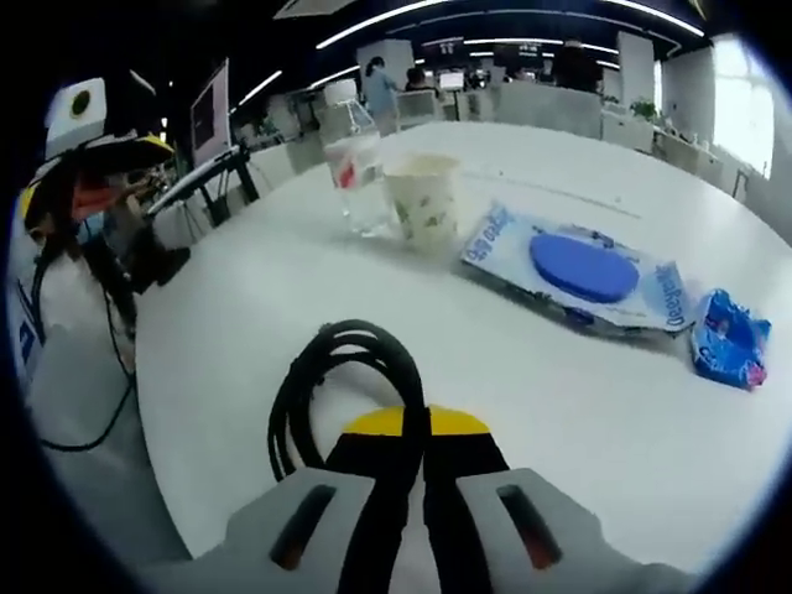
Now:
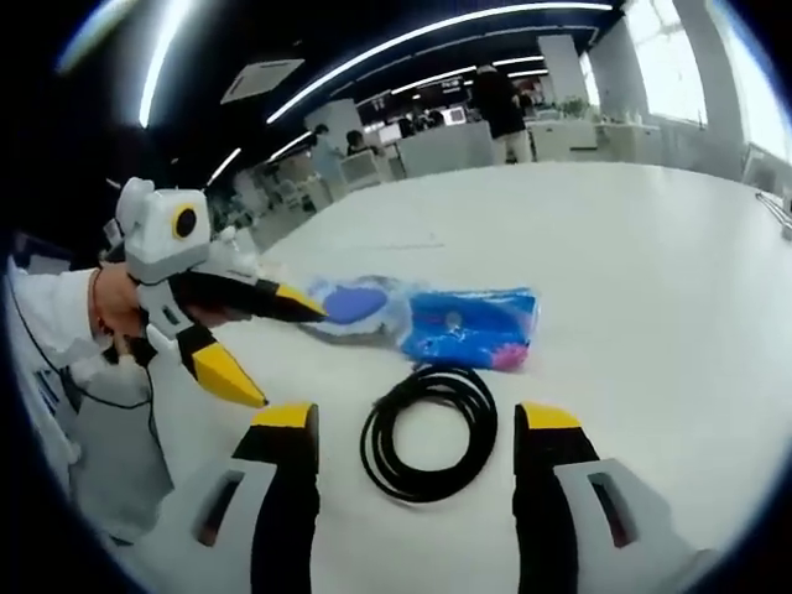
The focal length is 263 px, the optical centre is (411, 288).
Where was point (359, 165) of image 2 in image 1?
[417, 102]
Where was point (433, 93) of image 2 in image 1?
[508, 53]
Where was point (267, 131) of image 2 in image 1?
[314, 57]
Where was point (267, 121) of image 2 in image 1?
[317, 47]
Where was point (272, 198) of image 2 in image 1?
[304, 126]
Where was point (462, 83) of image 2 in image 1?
[540, 52]
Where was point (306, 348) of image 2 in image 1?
[535, 338]
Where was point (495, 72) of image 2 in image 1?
[581, 50]
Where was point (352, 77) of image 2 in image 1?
[415, 19]
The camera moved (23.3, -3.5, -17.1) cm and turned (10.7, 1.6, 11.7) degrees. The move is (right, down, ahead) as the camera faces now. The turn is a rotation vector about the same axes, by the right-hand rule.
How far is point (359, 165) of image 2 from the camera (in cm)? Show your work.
Same point in image 1: (417, 102)
Lens distortion: too large to triangulate
Estimated depth: about 276.1 cm
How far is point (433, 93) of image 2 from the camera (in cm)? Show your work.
Same point in image 1: (508, 53)
Lens distortion: too large to triangulate
Estimated depth: about 265.7 cm
